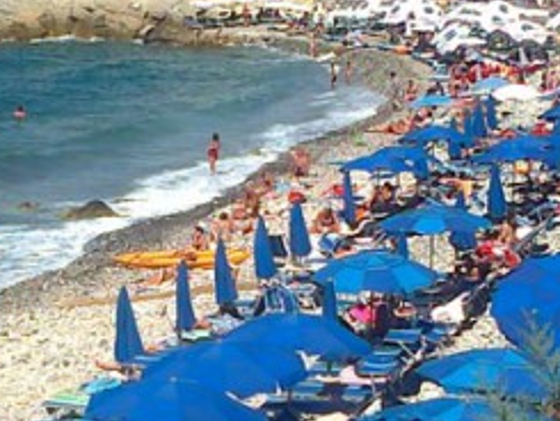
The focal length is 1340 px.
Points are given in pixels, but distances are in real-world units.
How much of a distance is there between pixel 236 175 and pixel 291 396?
20004 millimetres

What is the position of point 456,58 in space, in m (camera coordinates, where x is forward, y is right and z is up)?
(48.87, 6.18, 5.38)

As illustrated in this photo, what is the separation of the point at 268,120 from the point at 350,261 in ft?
89.0

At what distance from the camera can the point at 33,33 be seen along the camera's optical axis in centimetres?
6512

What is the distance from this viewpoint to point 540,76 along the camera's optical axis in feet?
137

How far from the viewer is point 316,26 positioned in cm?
6296

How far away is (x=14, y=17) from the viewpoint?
64.5 meters

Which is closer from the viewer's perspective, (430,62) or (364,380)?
(364,380)

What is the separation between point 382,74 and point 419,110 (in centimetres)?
1240

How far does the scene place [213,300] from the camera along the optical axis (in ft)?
66.9

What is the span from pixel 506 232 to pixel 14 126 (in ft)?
76.9

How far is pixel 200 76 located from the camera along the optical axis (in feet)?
173

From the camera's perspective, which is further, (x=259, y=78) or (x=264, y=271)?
(x=259, y=78)

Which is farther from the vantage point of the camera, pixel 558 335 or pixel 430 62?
pixel 430 62

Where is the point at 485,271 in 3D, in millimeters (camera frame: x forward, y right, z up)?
(19579, 2920, -877)

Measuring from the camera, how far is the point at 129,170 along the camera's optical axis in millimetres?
35090

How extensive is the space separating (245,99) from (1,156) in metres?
12.6

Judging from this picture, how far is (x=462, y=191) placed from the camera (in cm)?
2555

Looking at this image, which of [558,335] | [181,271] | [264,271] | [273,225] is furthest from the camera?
[273,225]

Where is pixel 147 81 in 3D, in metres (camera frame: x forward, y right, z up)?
(51.53, -5.11, 4.98)

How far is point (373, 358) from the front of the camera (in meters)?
15.1

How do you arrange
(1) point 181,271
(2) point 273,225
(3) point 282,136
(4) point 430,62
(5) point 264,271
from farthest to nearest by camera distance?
1. (4) point 430,62
2. (3) point 282,136
3. (2) point 273,225
4. (5) point 264,271
5. (1) point 181,271

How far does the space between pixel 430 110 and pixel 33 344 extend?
19631mm
